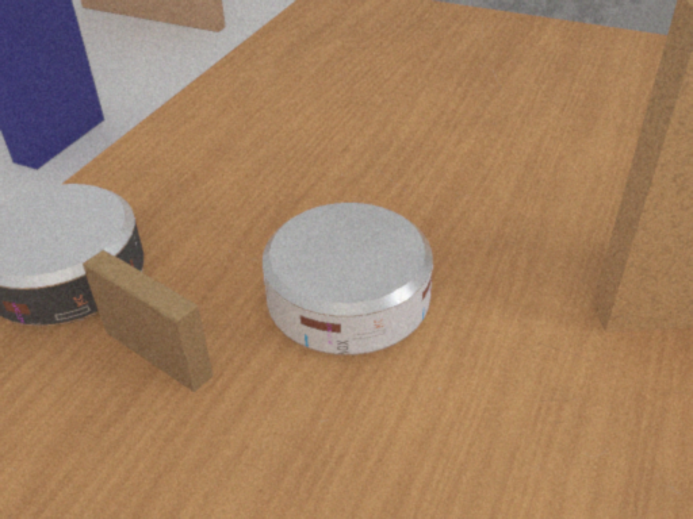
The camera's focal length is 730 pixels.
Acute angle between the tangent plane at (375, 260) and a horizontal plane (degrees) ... 0
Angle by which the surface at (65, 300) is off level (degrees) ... 90
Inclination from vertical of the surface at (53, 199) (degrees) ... 90
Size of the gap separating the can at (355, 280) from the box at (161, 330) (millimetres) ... 40
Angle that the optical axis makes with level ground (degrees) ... 41
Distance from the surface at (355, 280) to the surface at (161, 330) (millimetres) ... 91
